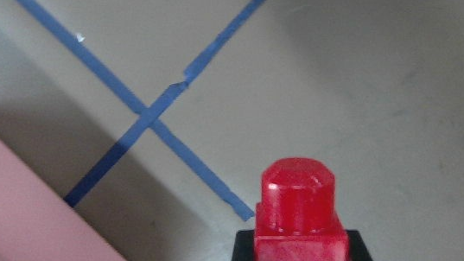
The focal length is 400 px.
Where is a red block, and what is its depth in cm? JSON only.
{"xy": [301, 239], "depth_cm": 13.1}
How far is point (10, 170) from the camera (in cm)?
27.7
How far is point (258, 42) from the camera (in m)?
0.284
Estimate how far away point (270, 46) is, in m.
0.283
